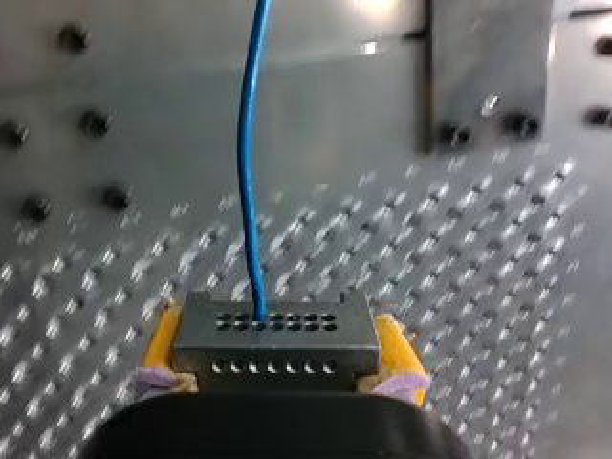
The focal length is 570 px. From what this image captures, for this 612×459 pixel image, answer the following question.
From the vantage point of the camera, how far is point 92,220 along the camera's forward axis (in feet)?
0.734

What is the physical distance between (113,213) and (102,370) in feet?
0.251

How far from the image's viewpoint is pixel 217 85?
0.707 ft

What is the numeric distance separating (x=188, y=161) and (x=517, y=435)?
24.6 centimetres

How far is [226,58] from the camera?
213 millimetres

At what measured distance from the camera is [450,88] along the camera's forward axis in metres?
0.235

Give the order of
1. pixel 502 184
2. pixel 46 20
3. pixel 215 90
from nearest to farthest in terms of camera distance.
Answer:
pixel 46 20 → pixel 215 90 → pixel 502 184

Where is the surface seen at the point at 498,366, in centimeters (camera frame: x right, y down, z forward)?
(10.1, 7.2, 30.9)

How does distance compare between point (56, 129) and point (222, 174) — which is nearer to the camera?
point (56, 129)

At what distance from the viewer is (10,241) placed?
0.720 ft

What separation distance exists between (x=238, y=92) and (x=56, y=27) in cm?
6.6

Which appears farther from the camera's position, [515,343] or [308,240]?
[515,343]

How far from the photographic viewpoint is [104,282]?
236 mm

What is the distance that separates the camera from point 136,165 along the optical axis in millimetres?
220

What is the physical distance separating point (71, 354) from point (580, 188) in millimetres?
241

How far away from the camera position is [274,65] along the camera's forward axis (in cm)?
21.8

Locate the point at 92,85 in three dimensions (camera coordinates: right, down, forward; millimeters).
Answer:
(-76, -52, 204)

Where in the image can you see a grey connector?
(274, 324)

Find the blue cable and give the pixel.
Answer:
(247, 163)
